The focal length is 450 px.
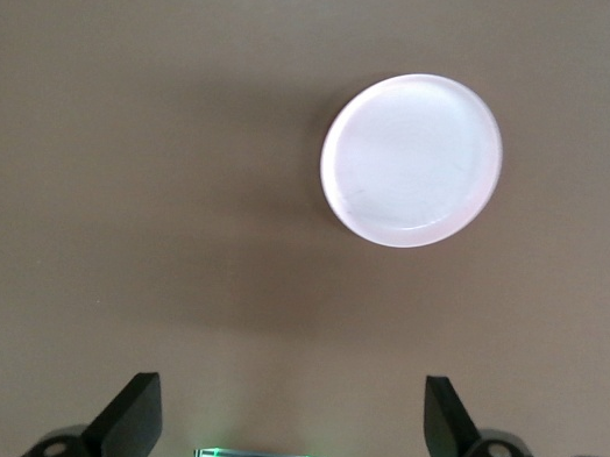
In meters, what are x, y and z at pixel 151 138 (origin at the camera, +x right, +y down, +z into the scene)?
(-0.158, -0.093, 0.471)

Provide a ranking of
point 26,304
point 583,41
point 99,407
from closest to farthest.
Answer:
point 583,41 → point 26,304 → point 99,407

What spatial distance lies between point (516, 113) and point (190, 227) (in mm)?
372

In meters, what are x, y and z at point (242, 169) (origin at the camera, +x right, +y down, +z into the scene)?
(-0.066, -0.063, 0.483)

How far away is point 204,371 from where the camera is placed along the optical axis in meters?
0.59

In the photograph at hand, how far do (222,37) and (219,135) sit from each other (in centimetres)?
9.5

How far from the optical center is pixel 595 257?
524 mm

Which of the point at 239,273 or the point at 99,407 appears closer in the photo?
the point at 239,273

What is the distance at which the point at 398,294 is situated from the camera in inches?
21.50

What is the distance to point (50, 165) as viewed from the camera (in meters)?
0.48

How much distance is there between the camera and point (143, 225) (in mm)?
510

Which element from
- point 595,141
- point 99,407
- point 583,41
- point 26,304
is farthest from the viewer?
point 99,407

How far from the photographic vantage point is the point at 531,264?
0.53m

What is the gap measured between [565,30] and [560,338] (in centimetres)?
37.9

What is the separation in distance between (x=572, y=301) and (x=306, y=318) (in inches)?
13.17

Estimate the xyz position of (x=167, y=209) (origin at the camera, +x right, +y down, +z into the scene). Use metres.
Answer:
(-0.151, -0.021, 0.503)

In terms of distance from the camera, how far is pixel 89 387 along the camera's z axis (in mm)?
606

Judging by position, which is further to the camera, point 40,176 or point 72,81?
point 40,176

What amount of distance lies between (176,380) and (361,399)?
0.815 ft

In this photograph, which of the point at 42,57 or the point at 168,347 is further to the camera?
the point at 168,347

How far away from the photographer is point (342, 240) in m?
0.52

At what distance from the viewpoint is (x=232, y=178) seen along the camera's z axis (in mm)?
488

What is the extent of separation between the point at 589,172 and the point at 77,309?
2.022ft
